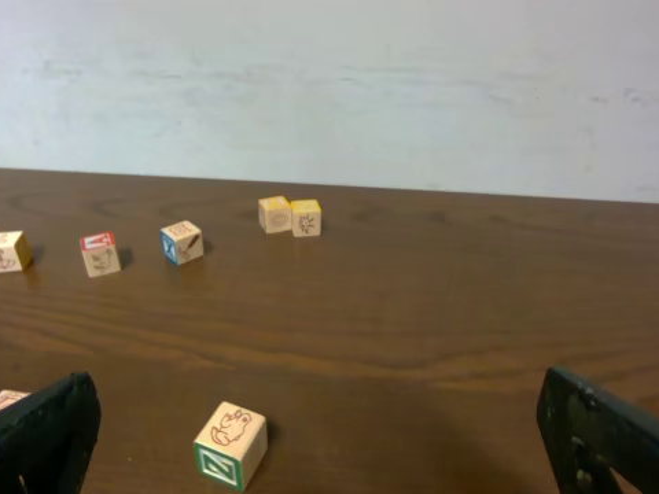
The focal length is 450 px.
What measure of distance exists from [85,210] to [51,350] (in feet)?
0.796

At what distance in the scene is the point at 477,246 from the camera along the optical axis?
485mm

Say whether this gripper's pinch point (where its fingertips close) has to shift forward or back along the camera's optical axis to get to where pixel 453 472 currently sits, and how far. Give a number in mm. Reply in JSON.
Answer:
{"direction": "forward", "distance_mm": 167}

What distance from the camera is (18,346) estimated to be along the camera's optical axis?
1.076ft

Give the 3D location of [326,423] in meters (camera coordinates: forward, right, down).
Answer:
(0.285, -0.002, 0.113)

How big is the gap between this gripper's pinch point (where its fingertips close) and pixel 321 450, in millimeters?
196

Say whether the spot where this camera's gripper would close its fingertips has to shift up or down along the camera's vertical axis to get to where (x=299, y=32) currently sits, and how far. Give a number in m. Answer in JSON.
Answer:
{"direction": "up", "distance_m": 0.281}

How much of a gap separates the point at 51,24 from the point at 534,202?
643mm

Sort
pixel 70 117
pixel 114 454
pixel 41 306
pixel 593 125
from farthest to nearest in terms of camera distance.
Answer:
1. pixel 70 117
2. pixel 593 125
3. pixel 41 306
4. pixel 114 454

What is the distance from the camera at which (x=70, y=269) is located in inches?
16.40

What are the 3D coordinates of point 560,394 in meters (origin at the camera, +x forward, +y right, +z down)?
(0.090, 0.046, 0.029)

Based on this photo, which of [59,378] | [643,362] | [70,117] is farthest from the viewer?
[70,117]

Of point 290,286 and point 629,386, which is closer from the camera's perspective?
point 629,386

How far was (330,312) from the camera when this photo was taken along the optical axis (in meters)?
0.382

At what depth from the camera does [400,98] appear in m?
0.539

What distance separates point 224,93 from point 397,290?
33.1 cm

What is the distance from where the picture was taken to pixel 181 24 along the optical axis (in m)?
0.512

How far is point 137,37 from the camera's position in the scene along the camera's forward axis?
523 mm

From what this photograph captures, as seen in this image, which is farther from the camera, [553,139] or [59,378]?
[553,139]

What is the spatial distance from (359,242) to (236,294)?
15.0 centimetres

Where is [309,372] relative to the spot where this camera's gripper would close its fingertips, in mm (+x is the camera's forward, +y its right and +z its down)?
(228, -10, 56)

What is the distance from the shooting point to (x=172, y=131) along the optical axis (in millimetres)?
580

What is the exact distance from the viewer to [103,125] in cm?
58.3

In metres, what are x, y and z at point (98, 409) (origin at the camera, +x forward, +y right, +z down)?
(0.095, -0.051, 0.036)

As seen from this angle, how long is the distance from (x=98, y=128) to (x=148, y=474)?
49.2 cm

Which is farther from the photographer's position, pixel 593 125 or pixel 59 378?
pixel 593 125

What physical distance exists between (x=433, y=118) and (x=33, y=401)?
1.768 feet
